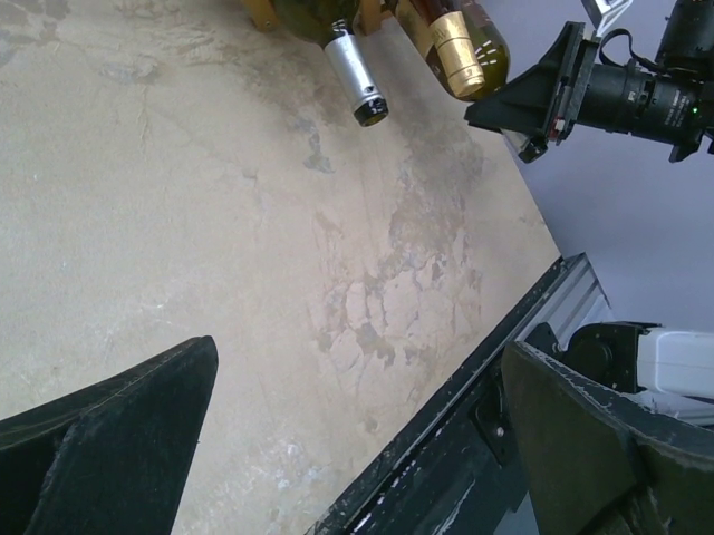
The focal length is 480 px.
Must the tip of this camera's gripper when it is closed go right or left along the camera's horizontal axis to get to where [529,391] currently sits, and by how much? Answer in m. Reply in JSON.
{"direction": "right", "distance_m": 0.043}

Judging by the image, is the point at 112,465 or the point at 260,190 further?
the point at 260,190

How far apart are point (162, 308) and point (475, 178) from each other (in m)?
0.430

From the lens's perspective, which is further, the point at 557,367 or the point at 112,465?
the point at 557,367

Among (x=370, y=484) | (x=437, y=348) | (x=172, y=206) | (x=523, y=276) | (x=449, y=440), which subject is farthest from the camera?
(x=523, y=276)

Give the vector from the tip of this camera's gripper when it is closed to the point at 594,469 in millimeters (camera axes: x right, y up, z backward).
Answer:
(42, -11, 65)

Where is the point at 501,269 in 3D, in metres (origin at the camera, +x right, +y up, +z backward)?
(0.183, -0.002, -0.598)

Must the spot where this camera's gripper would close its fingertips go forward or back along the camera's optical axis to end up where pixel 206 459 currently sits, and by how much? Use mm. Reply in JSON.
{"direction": "forward", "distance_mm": 172}

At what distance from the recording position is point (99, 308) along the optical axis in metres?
0.307

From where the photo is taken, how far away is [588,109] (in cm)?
43.4

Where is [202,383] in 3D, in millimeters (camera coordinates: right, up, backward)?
(-44, -33, -139)

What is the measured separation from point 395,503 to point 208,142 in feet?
1.088

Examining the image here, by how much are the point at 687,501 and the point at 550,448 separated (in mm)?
47

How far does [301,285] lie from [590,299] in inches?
20.10

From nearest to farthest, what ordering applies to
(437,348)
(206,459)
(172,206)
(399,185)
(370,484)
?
(206,459), (172,206), (370,484), (437,348), (399,185)

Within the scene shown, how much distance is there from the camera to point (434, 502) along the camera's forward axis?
42.0cm

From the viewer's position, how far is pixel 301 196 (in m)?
0.432

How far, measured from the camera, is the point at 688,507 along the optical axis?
5.8 cm

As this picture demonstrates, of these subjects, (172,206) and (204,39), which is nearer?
(172,206)

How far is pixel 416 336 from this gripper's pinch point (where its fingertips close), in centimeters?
33.0

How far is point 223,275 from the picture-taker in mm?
364

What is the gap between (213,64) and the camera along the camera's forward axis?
41.3 centimetres

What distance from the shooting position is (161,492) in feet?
0.370

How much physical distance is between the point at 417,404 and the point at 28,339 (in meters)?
0.307

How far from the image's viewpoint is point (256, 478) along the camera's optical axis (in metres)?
0.336

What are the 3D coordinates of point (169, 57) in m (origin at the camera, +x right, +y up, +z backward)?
(-0.149, 0.167, -0.389)

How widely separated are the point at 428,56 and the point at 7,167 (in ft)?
1.086
